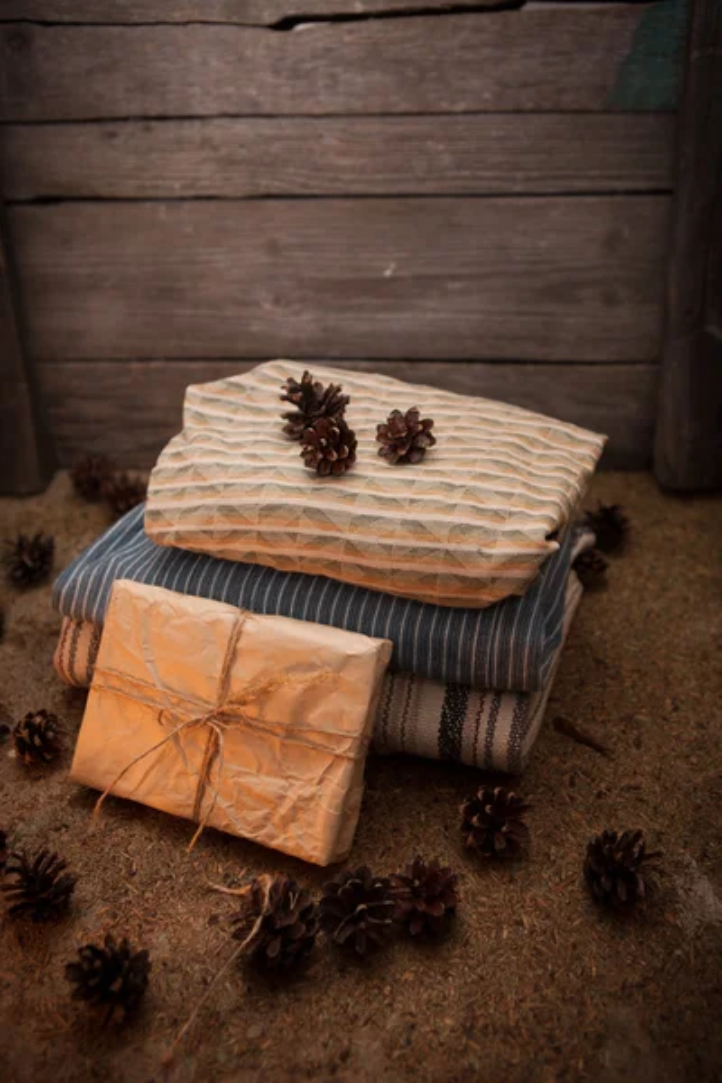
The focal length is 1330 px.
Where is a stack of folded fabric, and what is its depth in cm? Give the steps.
Location: (369, 551)
Edge pixels: (130, 513), (580, 594)
Apparent size = √((580 − 130)² + (594 − 513)²) = 457 px
Actual size ≈ 27.6 cm
Distance = focal length × actual size / apparent size = 1330 × 27.6 / 457 = 80.3 cm
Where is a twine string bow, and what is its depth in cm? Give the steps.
Location: (219, 726)
Edge pixels: (94, 818), (322, 668)
Apparent size = √((322 − 94)² + (818 − 668)²) = 273 px
Actual size ≈ 15.6 cm
Distance = focal length × actual size / apparent size = 1330 × 15.6 / 273 = 76.0 cm
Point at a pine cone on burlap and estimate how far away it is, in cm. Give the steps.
Location: (277, 923)
Edge pixels: (275, 970), (277, 876)
Apparent size = √((277 − 275)² + (970 − 876)²) = 94 px
Actual size ≈ 5.0 cm
Distance = focal length × actual size / apparent size = 1330 × 5.0 / 94 = 70.7 cm
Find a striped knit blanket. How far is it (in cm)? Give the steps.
Location: (333, 603)
Edge pixels: (69, 567), (560, 639)
Apparent size = √((560 − 69)² + (639 − 567)²) = 496 px
Actual size ≈ 30.0 cm
Distance = focal length × actual size / apparent size = 1330 × 30.0 / 496 = 80.4 cm
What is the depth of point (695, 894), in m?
0.738
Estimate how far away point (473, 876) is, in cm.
75.2
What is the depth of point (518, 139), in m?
0.995
